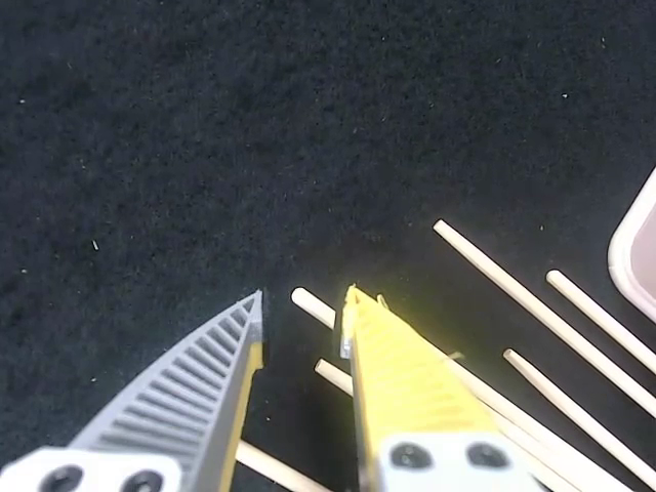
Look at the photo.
Is it the spot at (x=63, y=250) or the spot at (x=354, y=91) that's farther from the camera?
Answer: The spot at (x=354, y=91).
Is it the spot at (x=236, y=236) or the spot at (x=511, y=62) that's farther from the camera?
Answer: The spot at (x=511, y=62).
Is it the spot at (x=166, y=173) or the spot at (x=522, y=104) that's farther from the camera?
Answer: The spot at (x=522, y=104).
I'd like to know the distance between the spot at (x=511, y=62) and the spot at (x=435, y=179).
Answer: About 2.7 inches.
Looking at this photo, what's the depth of the spot at (x=435, y=179)?
Answer: About 7.3 inches.
How far are the spot at (x=236, y=236) and the spot at (x=166, y=173) from each other?
Answer: About 1.3 inches.
